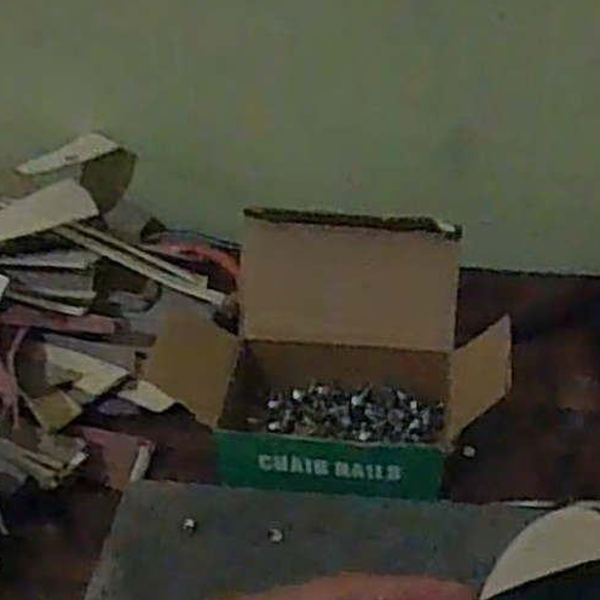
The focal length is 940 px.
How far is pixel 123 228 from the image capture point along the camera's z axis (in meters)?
0.671

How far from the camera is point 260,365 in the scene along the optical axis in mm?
565

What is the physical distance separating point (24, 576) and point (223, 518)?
0.104m

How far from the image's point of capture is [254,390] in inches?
21.98

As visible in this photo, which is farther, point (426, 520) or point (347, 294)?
point (347, 294)

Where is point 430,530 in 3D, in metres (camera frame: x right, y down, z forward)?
(0.065, 0.115, 0.459)

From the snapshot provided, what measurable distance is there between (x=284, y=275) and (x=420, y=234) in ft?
0.253

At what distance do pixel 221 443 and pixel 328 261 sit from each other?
0.376ft

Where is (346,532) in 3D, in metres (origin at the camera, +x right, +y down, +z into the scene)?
(0.023, 0.117, 0.461)

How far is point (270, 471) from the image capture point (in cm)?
48.7

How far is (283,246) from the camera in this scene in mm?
519

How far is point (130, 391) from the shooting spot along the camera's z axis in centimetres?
54.4

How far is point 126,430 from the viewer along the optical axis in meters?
0.522

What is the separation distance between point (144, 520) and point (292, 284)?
5.90 inches

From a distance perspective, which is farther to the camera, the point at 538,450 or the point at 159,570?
the point at 538,450

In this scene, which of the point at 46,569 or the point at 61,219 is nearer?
the point at 46,569

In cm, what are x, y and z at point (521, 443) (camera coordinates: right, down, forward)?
(12.4, 7.9, 51.2)

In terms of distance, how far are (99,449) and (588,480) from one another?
0.263 meters

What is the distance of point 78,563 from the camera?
18.90 inches

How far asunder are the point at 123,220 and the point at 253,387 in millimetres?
180

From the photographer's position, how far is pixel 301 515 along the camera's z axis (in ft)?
1.549
